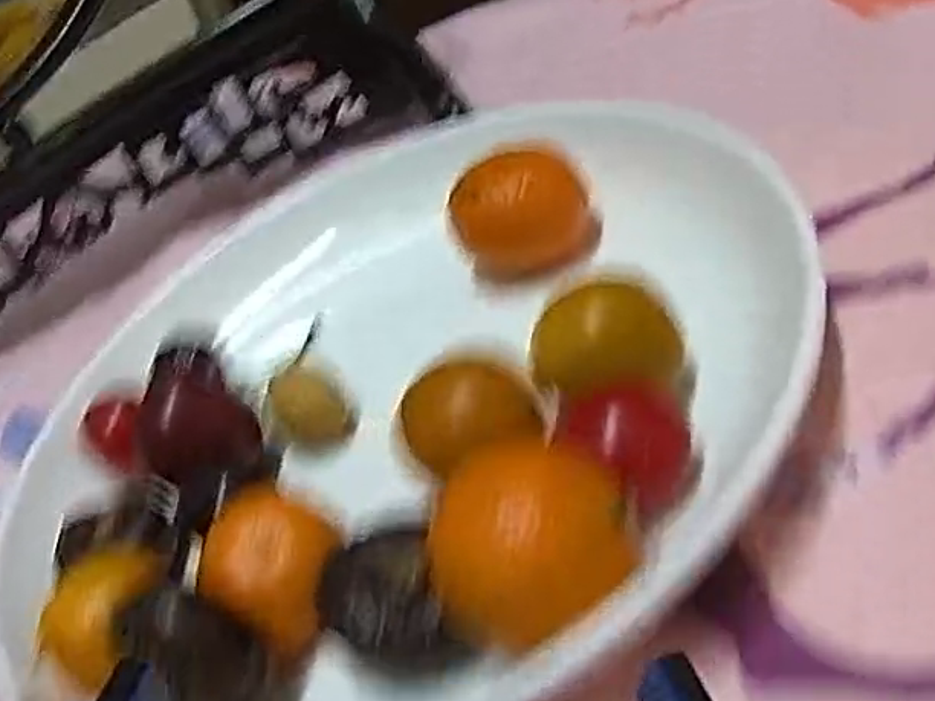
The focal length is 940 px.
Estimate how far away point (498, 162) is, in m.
0.28
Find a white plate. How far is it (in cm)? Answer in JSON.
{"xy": [697, 213], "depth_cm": 25.6}
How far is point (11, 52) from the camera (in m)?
0.39
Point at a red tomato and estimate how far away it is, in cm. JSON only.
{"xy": [630, 426], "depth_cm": 19.4}
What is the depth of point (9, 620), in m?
0.25
